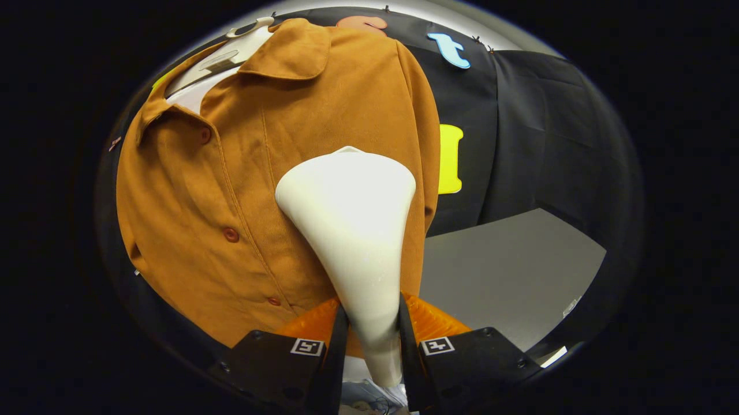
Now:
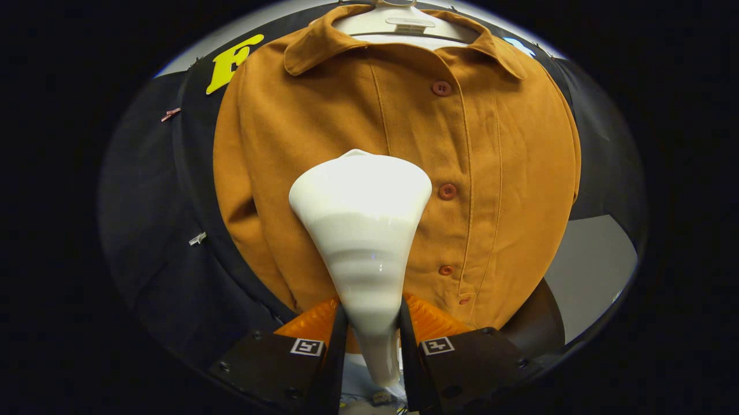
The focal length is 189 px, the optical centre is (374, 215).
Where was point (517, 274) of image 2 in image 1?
hidden
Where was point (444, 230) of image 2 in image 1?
[245, 268]
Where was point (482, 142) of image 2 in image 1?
[247, 178]
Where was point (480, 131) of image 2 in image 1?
[243, 168]
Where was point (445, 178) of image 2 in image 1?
[222, 222]
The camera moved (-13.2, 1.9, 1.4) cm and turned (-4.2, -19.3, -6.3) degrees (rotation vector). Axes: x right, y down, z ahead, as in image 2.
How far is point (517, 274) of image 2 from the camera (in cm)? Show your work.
Match in image 1: hidden, so can't triangulate
Depth by eye: about 18.0 cm
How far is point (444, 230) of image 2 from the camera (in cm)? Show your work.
Match in image 1: (245, 268)
Lens distortion: too large to triangulate
Depth by eye: about 15.8 cm
